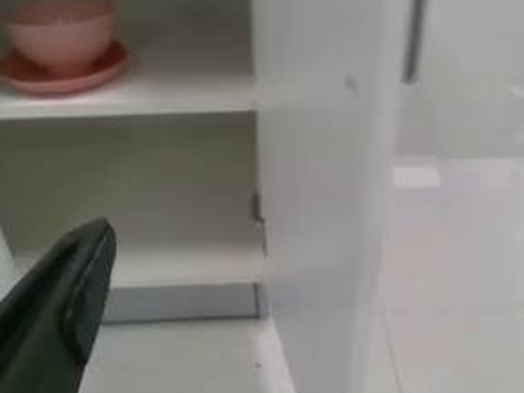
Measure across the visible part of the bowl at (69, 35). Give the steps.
Real size ≈ 12.4 cm
Edges: (10, 35), (111, 35)
Apparent size = 111 − 10 = 101 px
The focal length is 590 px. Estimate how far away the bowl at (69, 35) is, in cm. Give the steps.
Depth = focal length × real size ÷ apparent size = 590 × 12.4 ÷ 101 = 72.4 cm
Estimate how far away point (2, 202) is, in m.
1.037
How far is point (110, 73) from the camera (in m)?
0.773
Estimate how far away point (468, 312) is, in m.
1.015
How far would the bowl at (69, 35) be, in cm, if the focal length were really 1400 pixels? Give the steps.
Depth = focal length × real size ÷ apparent size = 1400 × 12.4 ÷ 101 = 171.9 cm
